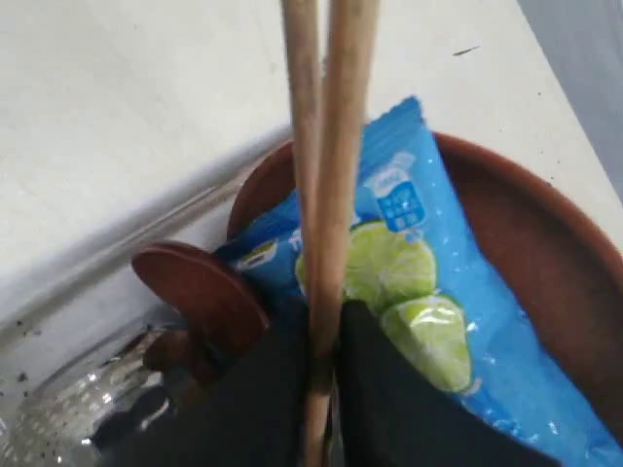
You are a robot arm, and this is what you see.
Depth-wise, which is further back, the spot at pixel x=79, y=165 or the spot at pixel x=523, y=282?
Answer: The spot at pixel x=79, y=165
Depth-wise, which is further back, the blue chip bag @ x=427, y=253 or the dark red spoon @ x=200, y=292?
Answer: The dark red spoon
Depth-wise, which is further back, the spot at pixel x=154, y=210 or the reddish-brown plate @ x=545, y=223?
Answer: The spot at pixel x=154, y=210
